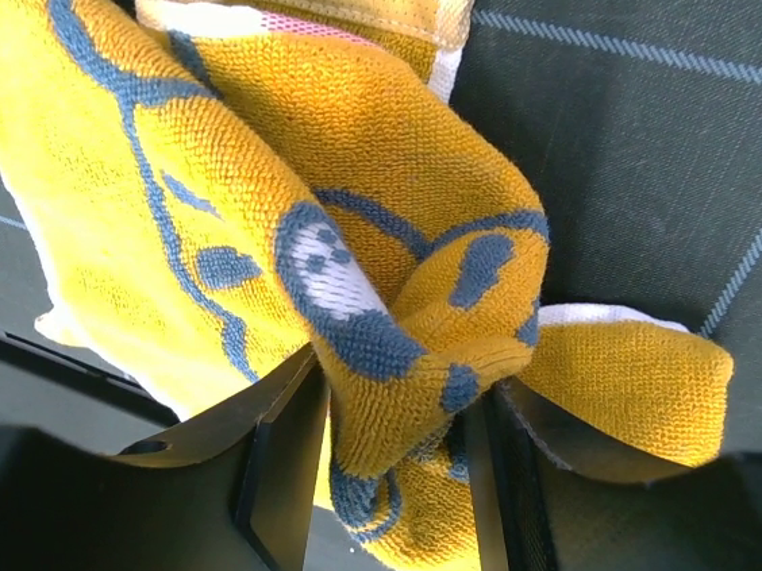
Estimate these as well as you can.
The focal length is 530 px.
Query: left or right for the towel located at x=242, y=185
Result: Left.
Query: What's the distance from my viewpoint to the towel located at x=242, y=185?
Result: ~10.1 cm.
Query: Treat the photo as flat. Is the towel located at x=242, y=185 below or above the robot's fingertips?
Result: Above.
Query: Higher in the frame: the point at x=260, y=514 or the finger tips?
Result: The finger tips.
